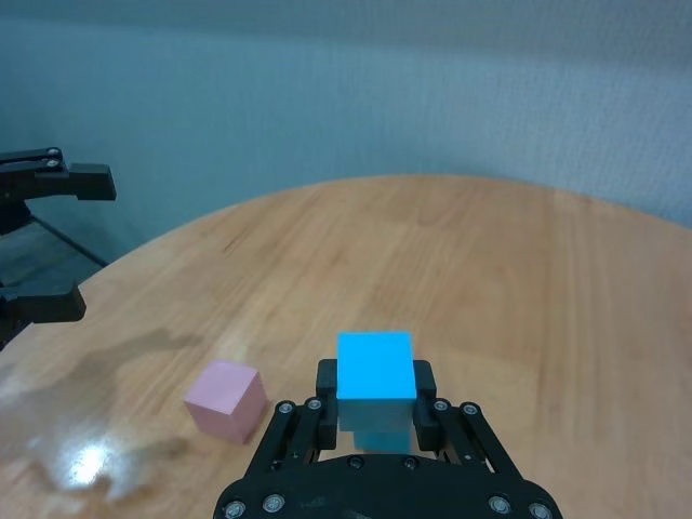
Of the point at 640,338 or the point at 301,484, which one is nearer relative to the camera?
the point at 301,484

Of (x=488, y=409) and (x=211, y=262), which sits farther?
(x=211, y=262)

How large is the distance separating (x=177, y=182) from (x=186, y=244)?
22.31 inches

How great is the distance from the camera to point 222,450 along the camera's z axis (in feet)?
0.766

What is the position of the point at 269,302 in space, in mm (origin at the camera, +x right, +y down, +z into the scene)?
(-58, 31, 325)

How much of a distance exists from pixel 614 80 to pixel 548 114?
5.8cm

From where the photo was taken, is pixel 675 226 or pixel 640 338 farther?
pixel 675 226

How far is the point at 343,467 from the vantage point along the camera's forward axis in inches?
4.40

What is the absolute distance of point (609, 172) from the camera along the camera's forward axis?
0.393 meters

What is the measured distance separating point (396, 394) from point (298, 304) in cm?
18.4

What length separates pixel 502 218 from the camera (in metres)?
0.392

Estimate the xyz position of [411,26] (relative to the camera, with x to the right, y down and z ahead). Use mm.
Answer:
(67, -240, 432)

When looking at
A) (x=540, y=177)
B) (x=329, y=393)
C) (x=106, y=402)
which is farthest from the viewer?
(x=540, y=177)

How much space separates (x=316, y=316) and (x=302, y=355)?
36 millimetres

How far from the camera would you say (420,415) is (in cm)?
14.2

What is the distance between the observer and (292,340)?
0.294m

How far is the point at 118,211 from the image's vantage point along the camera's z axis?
121.2cm

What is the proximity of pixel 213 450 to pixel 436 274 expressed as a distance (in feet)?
0.660

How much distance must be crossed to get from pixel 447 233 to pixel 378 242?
6.2 centimetres

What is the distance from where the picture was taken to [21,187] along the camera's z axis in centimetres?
20.9

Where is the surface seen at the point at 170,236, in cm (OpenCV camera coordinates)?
(-16.9, -2.5, 41.1)

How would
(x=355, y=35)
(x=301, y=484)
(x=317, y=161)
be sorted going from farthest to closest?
1. (x=317, y=161)
2. (x=355, y=35)
3. (x=301, y=484)

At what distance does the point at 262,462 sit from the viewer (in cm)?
12.1
